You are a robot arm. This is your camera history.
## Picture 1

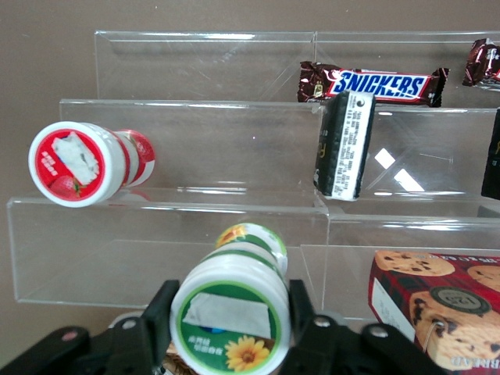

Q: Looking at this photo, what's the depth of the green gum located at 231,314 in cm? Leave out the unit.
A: 12.5
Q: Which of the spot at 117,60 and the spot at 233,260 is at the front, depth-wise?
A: spot at 233,260
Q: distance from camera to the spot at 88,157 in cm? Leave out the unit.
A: 18.7
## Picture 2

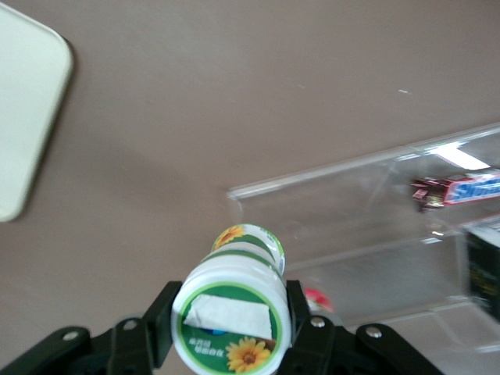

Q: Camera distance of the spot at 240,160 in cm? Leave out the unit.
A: 38.9
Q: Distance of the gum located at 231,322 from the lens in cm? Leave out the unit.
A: 12.7
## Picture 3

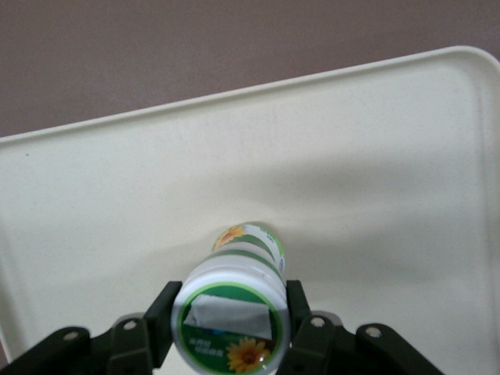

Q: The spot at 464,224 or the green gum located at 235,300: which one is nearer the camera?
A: green gum located at 235,300
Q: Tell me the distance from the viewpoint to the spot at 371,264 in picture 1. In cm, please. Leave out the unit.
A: 21.3
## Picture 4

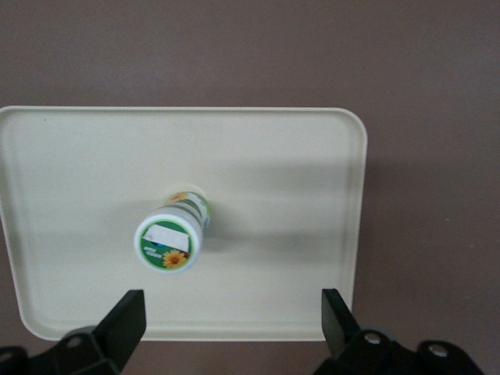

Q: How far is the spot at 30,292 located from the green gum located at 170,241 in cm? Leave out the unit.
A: 23.2
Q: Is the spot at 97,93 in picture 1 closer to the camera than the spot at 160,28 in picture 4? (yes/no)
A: no
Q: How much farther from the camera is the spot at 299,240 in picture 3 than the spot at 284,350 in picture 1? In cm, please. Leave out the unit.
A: 9.3
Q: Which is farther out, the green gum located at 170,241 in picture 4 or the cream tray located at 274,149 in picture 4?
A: cream tray
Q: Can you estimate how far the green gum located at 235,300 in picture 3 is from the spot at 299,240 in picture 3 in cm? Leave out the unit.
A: 9.7
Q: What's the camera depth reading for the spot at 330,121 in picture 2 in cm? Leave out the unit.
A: 37.4
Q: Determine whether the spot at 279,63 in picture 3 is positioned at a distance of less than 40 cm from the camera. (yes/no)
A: yes
